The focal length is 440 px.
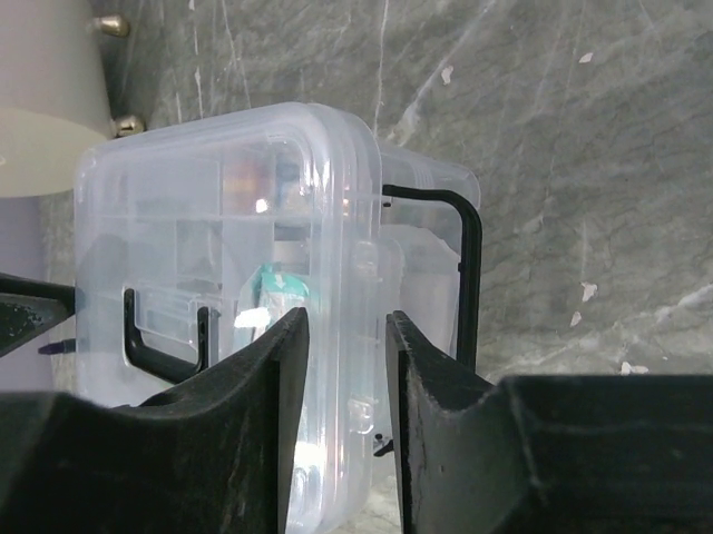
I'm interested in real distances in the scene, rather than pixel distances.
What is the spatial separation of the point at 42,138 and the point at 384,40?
0.352 meters

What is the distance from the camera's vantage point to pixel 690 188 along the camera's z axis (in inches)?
7.51

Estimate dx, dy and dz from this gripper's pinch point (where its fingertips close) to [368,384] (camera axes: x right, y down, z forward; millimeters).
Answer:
(4, 30, 22)

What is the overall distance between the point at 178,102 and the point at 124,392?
0.308 metres

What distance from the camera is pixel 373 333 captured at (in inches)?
6.69

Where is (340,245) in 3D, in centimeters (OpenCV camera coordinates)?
(-0.9, -0.7, 15.8)

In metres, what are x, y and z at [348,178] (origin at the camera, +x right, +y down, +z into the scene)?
(-0.006, -0.031, 0.160)

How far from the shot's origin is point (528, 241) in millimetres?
235

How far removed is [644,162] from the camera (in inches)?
7.90

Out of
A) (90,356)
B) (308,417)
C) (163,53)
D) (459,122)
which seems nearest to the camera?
(308,417)

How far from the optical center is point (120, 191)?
261 millimetres

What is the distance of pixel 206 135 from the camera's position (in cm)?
20.4

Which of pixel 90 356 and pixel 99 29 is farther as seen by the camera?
pixel 99 29

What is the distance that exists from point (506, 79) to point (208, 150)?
0.530ft

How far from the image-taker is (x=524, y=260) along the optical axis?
23.7 centimetres

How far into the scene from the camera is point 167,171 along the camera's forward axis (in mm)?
232

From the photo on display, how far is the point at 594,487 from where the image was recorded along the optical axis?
0.097 feet

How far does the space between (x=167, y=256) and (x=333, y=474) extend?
14.8 cm

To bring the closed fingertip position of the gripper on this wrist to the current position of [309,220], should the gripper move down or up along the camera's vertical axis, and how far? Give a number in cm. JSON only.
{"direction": "up", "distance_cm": 3.3}

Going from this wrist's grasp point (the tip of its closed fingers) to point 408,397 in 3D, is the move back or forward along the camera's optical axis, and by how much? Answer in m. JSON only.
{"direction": "back", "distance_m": 0.075}

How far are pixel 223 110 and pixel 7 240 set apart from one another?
0.567m

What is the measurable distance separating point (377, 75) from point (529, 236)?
14.9 centimetres

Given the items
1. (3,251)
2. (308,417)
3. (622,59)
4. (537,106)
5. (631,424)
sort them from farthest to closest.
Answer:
(3,251)
(537,106)
(622,59)
(308,417)
(631,424)

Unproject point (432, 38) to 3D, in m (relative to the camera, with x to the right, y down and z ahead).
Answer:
(0.041, -0.138, 0.265)

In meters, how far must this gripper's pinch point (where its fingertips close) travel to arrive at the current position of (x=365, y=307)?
0.017

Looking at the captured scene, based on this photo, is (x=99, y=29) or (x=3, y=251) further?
(x=3, y=251)
